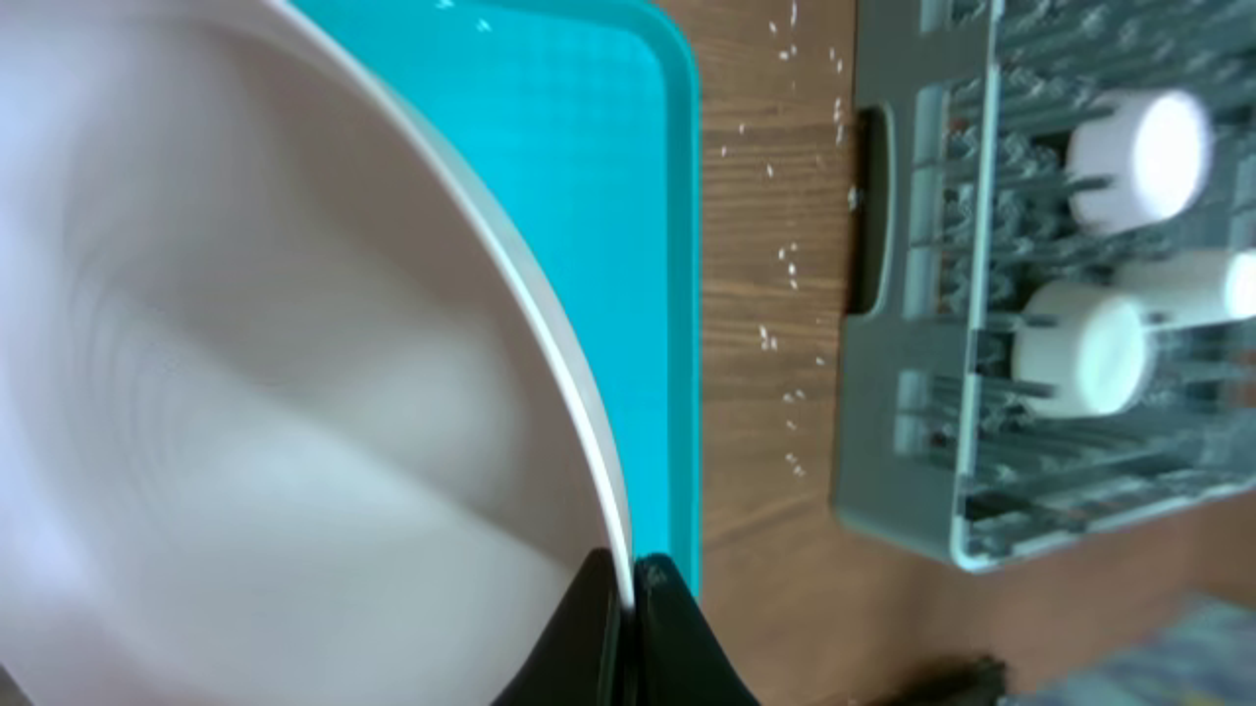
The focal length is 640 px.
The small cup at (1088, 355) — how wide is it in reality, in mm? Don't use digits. one hundred fifteen millimetres
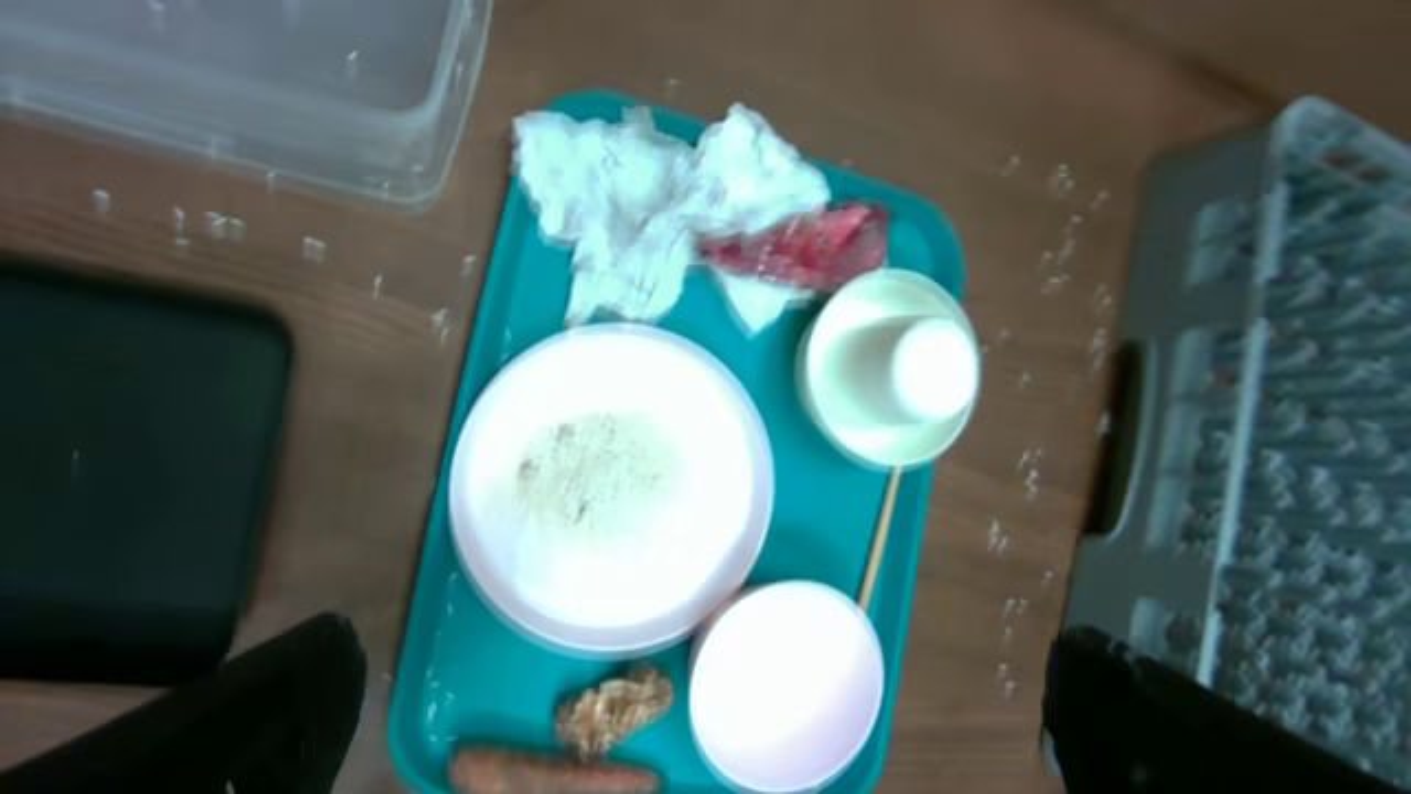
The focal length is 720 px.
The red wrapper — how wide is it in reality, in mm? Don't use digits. forty-four millimetres
